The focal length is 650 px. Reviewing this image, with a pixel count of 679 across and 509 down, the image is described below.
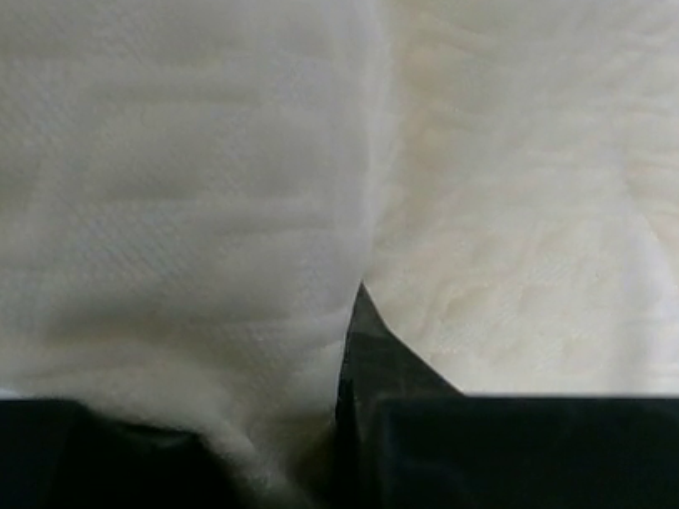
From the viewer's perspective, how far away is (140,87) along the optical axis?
0.093 metres

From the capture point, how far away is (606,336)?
7.75 inches

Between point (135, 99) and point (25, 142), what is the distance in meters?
0.017

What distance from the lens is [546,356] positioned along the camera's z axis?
19.4cm

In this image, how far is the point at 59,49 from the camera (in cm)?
9.1

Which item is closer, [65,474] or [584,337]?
[65,474]

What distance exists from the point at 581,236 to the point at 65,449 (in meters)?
0.171

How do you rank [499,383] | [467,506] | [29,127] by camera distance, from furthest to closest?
[499,383]
[29,127]
[467,506]

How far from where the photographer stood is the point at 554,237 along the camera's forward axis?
185 mm

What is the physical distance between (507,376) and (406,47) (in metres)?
0.098

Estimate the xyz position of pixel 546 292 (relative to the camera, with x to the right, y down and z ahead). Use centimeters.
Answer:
(6.0, 1.1, 19.0)

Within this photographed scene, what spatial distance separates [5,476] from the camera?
3.3cm

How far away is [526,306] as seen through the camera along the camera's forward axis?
0.621 feet

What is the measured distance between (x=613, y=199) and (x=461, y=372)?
64mm

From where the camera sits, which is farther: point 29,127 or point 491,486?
point 29,127

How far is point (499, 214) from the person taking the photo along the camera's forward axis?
178 millimetres

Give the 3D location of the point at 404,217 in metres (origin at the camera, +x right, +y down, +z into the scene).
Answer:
(0.017, -0.010, 0.173)

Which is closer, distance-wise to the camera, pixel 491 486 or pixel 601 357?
pixel 491 486

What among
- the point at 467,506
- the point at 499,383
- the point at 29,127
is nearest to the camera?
the point at 467,506

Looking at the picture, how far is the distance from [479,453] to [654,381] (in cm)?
19.5

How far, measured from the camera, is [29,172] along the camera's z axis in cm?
9.1

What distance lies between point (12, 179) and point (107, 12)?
0.091 feet

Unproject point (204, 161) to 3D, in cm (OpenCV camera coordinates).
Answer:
(-2.0, -1.4, 9.4)
